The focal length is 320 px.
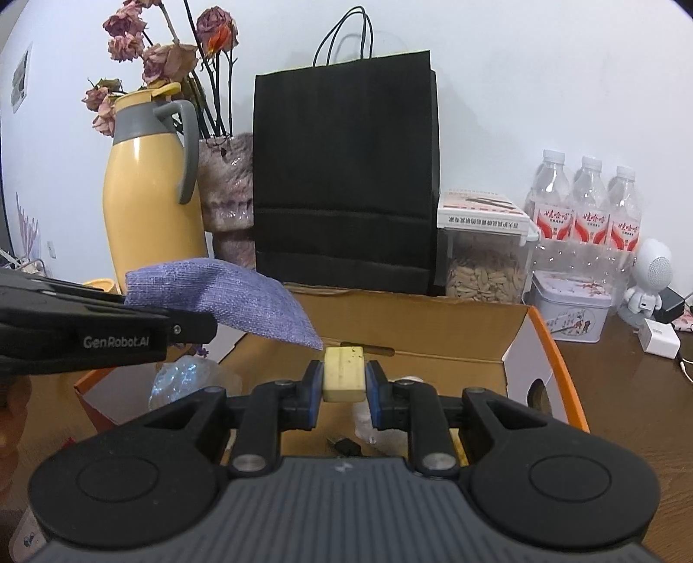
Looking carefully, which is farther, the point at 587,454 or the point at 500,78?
the point at 500,78

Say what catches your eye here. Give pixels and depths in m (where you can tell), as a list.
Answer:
- box (433, 334): 0.314 m
- seed jar (485, 264): 0.357 m
- pale yellow block (344, 375)
- tin (572, 309): 0.317 m

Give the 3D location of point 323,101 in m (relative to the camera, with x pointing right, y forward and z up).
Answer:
(-0.028, 0.360, 0.239)

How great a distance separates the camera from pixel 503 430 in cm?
6.3

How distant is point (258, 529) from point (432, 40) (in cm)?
53.6

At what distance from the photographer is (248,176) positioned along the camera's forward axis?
0.447m

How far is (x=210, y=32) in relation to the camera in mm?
277

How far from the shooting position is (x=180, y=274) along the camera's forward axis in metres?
0.165

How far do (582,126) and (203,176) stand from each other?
57.0 cm

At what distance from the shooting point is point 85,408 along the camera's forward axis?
163 mm

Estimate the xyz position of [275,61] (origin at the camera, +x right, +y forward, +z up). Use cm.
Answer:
(-12.0, 44.6, 39.4)

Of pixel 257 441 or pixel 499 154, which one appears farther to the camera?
pixel 499 154

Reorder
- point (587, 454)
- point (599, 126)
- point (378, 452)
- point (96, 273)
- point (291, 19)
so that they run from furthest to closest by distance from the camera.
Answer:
point (96, 273), point (291, 19), point (599, 126), point (378, 452), point (587, 454)

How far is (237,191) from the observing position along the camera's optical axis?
1.460 feet

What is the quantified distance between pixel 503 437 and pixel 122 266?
1.414ft

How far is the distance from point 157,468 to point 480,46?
0.539 meters

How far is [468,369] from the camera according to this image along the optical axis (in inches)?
11.90

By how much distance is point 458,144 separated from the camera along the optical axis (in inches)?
16.40
